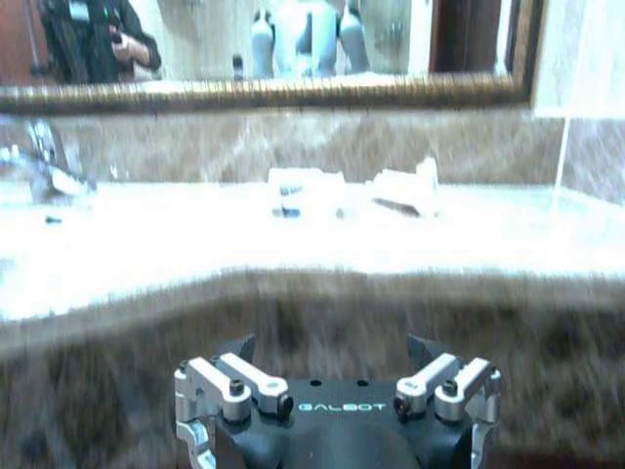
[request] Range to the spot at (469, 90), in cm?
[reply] 65.5 centimetres
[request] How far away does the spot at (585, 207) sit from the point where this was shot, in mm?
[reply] 546 millimetres
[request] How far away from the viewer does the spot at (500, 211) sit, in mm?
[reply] 532 millimetres
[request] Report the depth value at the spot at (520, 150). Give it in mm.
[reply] 677 millimetres
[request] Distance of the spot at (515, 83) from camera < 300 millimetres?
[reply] no
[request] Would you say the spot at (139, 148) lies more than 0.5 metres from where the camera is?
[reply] yes
